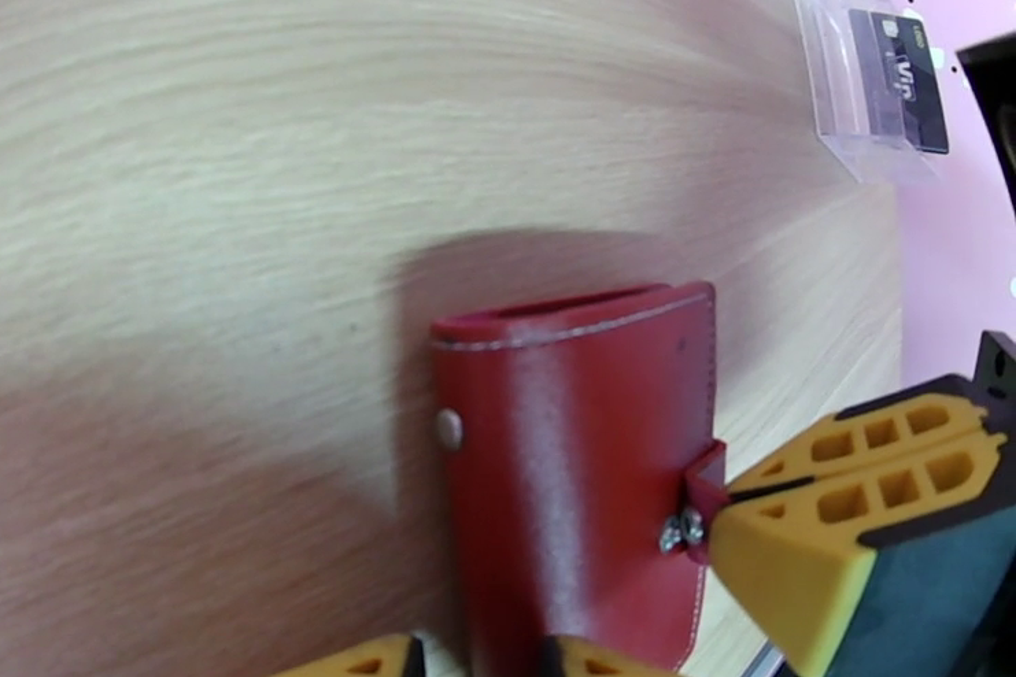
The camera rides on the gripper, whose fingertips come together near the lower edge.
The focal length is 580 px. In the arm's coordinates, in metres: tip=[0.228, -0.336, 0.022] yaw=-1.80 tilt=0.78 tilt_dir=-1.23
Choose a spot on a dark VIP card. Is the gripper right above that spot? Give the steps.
Dark VIP card: at (904, 67)
Spot straight below the gripper: (462, 642)
Gap right in the image ≈ 0.273 m
Gap up in the image ≈ 0.208 m
Image right, in the arm's axes = (cos(yaw), sin(yaw)) = (cos(-1.80), sin(-1.80)) = (-0.227, -0.974)
Image up, in the arm's axes = (-sin(yaw), cos(yaw)) = (0.974, -0.227)
Move = gap right * image right + gap up * image up = 0.273 * (-0.227, -0.974) + 0.208 * (0.974, -0.227) = (0.141, -0.313) m
Goal = tip + move = (0.228, -0.336) + (0.141, -0.313) = (0.369, -0.649) m
Distance to move = sqrt(0.141^2 + (-0.313)^2) = 0.343 m
Lined up (within 0.02 m)? 0.343 >= 0.02, so no
